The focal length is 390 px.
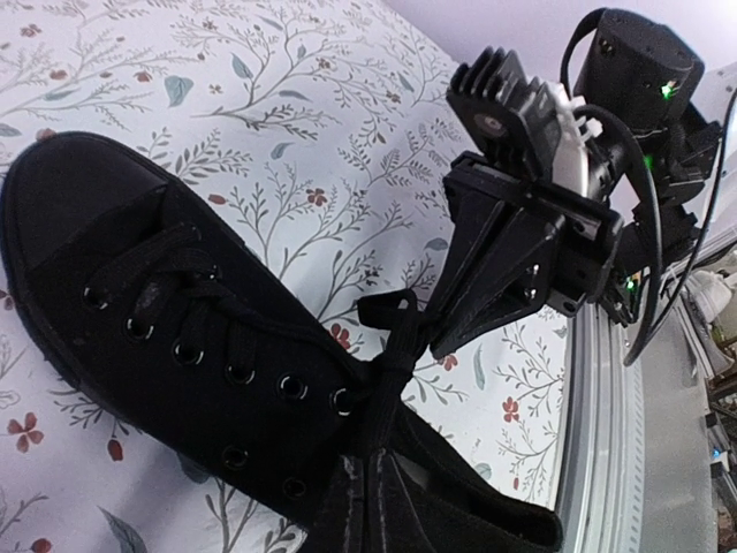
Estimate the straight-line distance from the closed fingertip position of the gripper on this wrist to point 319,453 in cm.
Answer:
2.5

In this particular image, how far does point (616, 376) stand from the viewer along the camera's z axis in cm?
34.7

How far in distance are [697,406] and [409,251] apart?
0.705 metres

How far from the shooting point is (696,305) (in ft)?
2.064

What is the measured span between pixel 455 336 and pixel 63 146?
0.182 meters

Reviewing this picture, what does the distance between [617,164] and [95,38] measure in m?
0.351

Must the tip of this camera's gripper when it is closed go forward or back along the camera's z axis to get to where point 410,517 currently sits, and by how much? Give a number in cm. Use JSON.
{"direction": "back", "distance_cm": 2.9}

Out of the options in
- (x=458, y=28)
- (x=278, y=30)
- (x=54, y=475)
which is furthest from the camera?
(x=458, y=28)

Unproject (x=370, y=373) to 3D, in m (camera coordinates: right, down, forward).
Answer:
(0.002, 0.034, 0.127)

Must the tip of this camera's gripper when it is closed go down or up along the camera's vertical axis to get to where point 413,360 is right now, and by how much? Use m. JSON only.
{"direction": "up", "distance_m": 0.021}

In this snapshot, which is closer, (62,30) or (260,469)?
(260,469)

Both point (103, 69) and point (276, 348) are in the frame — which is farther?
point (103, 69)

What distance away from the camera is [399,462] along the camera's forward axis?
0.127 metres

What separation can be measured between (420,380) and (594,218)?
0.124 metres

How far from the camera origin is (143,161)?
0.442 ft

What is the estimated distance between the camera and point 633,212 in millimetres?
430

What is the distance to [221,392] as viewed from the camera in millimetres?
109

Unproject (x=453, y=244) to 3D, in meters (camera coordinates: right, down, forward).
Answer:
(0.042, -0.013, 0.186)

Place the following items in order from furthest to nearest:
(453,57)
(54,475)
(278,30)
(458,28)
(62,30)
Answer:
(453,57) > (458,28) > (278,30) > (62,30) > (54,475)

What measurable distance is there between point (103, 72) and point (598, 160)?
0.294 meters

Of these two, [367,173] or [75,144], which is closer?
[75,144]

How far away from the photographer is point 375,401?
116mm

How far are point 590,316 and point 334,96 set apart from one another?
0.332 meters

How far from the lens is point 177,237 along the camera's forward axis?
0.401 feet

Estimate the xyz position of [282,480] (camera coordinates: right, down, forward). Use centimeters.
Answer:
(-2.6, 6.5, 10.8)

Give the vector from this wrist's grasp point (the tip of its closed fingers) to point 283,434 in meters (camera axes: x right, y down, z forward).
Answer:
(-0.025, -0.001, 0.018)

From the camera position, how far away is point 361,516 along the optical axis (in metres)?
0.067
